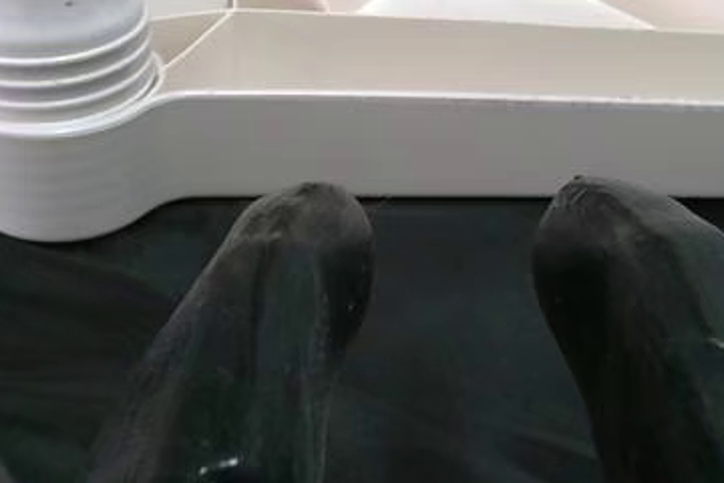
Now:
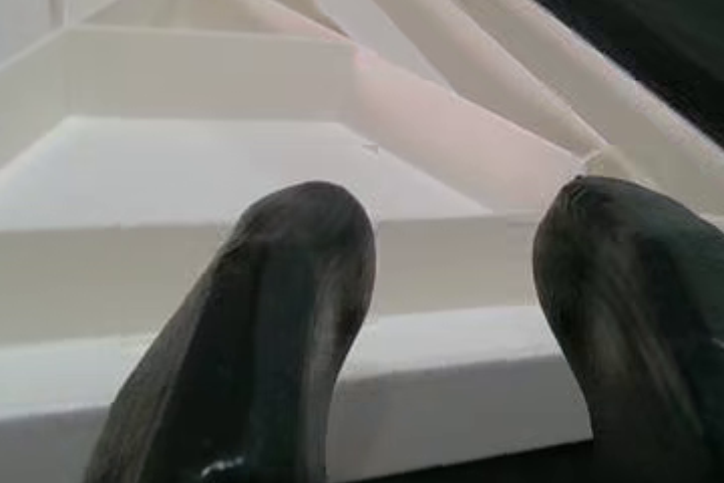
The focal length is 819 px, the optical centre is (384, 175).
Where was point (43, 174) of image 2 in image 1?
[386, 13]
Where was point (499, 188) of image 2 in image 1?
out of view
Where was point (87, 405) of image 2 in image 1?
[469, 94]
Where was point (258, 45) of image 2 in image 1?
out of view
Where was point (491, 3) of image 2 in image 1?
out of view
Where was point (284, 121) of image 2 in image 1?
out of view
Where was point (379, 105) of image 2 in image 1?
out of view
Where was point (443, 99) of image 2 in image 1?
out of view
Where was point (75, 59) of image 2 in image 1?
out of view
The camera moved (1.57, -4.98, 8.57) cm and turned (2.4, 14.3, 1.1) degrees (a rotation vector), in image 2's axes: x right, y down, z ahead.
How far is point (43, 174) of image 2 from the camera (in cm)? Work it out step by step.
In image 1: (386, 13)
Lens distortion: small
Corrected for the turn = (386, 13) rotated by (-2.4, -14.3, -1.1) degrees = (175, 46)
Parallax in x = 175 - 43 = 132 px
Pixels from centre = 175 - 384 = -209 px
Depth = (focal length * move right - pixels from centre * move ahead) / parallax = (819 * 1.57 - (-209) * 8.57) / 132 = (1285.83 - (-1791.13)) / 132 = 3076.96 / 132 = 23.3 cm
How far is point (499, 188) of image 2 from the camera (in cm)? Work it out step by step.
In image 1: out of view, so can't triangulate
Depth: about 26.8 cm
